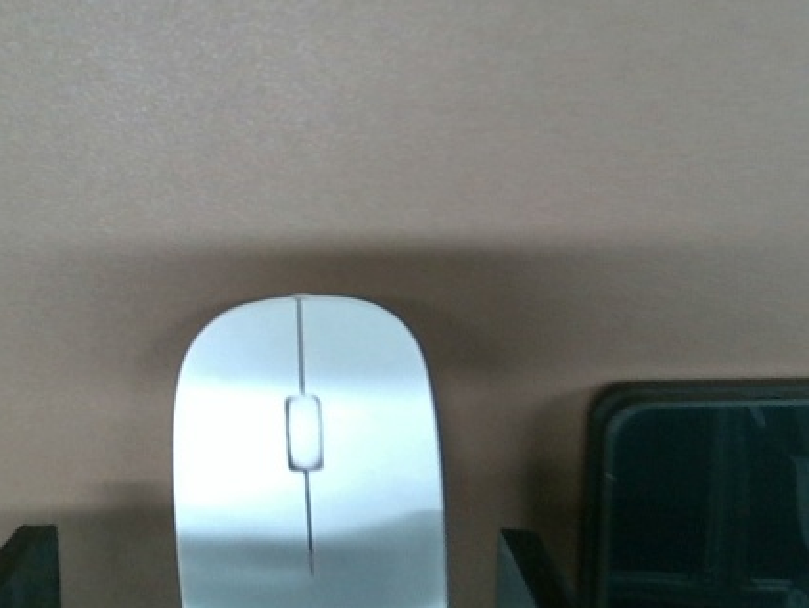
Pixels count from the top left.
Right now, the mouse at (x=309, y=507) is 1.8 cm from the gripper tips.
